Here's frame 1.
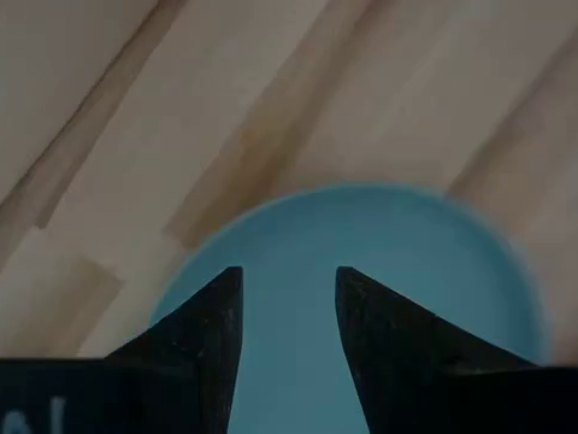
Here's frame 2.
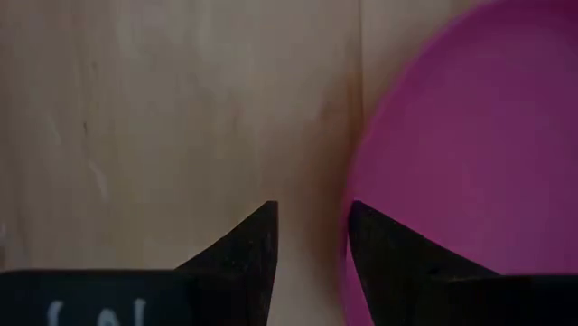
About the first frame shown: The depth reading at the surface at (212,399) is 6.5cm.
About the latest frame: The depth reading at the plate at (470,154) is 13.6cm.
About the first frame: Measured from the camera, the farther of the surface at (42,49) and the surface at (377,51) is the surface at (377,51).
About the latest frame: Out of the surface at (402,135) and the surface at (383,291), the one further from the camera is the surface at (402,135).
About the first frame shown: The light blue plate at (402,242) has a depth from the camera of 18.3cm.
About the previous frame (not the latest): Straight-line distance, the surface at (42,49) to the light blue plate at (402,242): 16.9cm.
